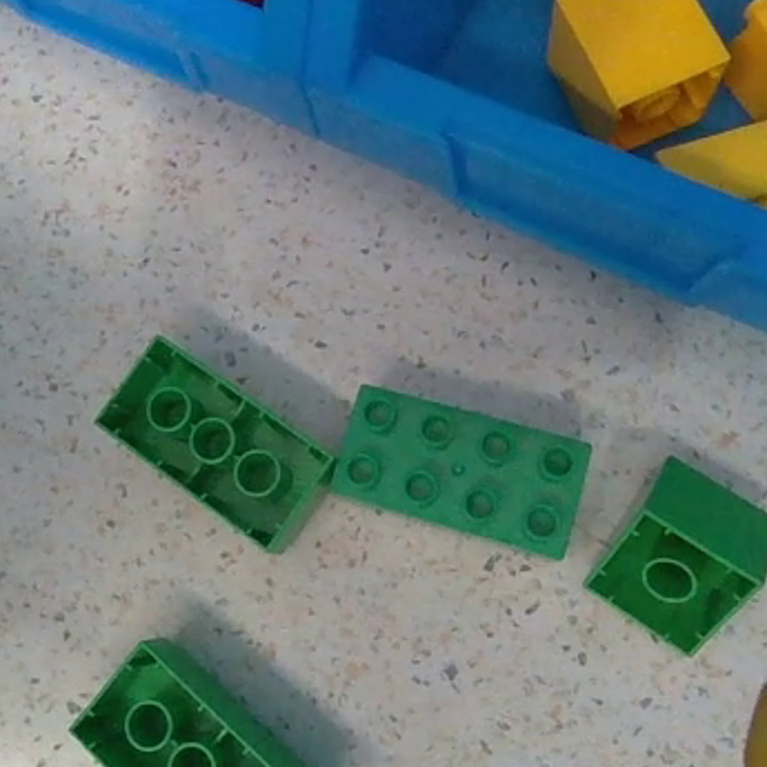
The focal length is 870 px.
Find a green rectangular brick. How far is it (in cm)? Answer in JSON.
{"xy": [472, 472], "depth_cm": 22.9}
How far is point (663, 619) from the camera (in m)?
0.219
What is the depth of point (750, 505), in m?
0.221
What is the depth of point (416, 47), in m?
0.248
